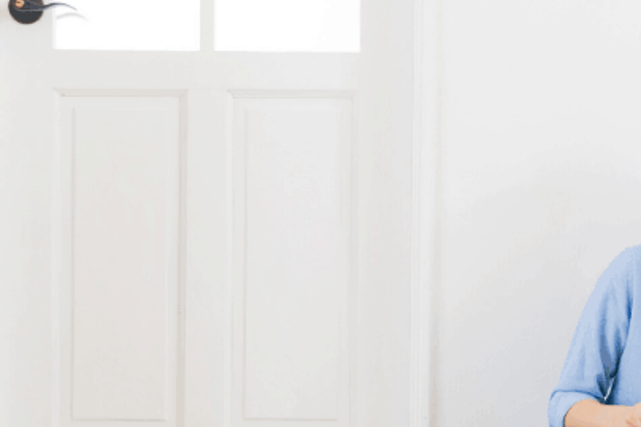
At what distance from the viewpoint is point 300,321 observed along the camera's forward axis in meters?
2.33

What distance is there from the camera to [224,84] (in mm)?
2360

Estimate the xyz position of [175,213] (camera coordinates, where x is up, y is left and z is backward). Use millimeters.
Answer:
(-1, 284, -2362)

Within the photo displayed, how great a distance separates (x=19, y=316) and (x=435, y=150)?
34.8 inches

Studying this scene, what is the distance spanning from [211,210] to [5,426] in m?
0.59

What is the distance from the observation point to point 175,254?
2363mm

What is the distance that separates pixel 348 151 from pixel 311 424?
1.80 feet

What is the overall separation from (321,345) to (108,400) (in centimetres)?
43

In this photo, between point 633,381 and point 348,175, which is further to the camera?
point 348,175

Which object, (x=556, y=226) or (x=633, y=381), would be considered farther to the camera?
(x=556, y=226)

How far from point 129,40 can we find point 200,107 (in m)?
0.19

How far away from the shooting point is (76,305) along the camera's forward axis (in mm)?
2376

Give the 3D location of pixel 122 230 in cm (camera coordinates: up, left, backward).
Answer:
(-4, 39, -237)

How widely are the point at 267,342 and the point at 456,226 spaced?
44 cm

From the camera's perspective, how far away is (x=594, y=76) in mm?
2241

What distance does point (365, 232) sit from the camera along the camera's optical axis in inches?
91.2

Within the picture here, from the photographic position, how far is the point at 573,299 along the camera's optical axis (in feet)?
7.33

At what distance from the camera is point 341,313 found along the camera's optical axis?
2.32 metres

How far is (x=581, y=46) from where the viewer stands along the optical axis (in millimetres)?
2242

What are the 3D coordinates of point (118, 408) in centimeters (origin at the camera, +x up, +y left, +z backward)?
(-39, 40, -237)
